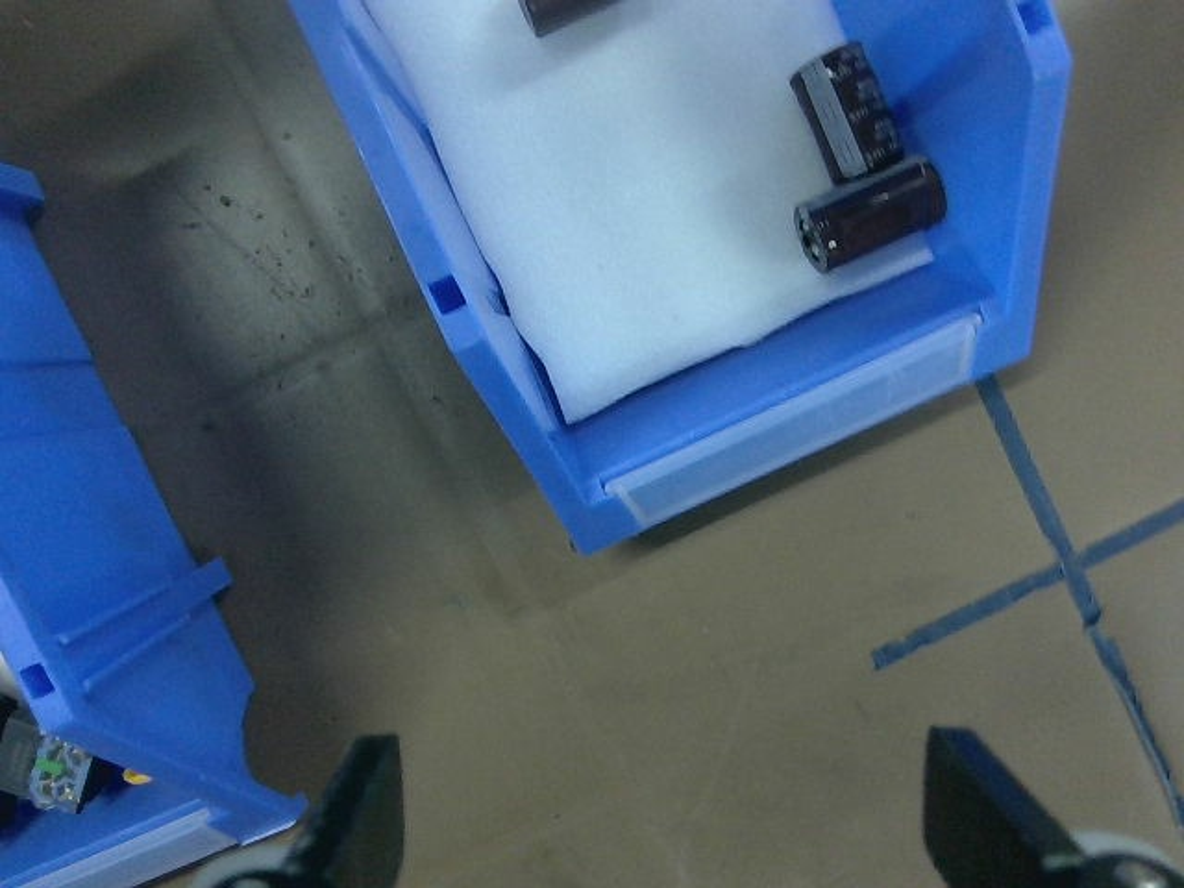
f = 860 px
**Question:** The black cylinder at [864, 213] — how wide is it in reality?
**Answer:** 29 mm.

